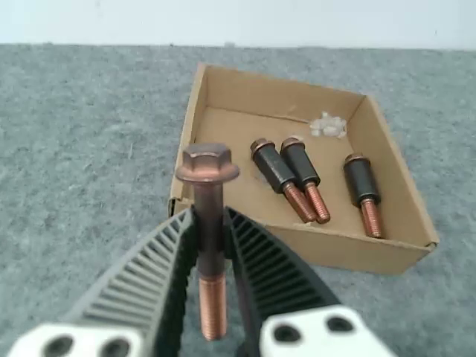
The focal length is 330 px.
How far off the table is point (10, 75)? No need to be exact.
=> 0 cm
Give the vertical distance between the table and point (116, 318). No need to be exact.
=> 10 cm
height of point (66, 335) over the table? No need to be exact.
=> 10 cm
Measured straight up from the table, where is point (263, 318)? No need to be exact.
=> 10 cm
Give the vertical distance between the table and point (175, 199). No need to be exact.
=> 4 cm
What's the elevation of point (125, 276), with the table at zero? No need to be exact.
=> 9 cm
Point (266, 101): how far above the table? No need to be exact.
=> 2 cm
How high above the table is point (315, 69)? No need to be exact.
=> 0 cm
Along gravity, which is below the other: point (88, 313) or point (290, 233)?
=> point (290, 233)
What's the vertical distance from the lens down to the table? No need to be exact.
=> 18 cm
